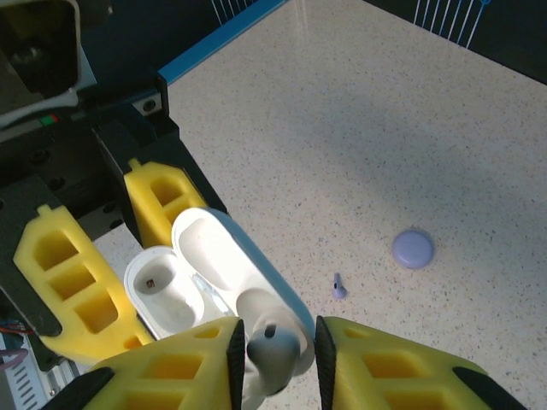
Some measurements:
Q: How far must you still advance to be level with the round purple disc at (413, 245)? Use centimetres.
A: 28.7 centimetres
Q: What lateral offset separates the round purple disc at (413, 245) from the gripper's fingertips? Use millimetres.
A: 171 millimetres right
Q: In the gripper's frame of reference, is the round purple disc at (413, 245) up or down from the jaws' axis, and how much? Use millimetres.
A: 155 millimetres down
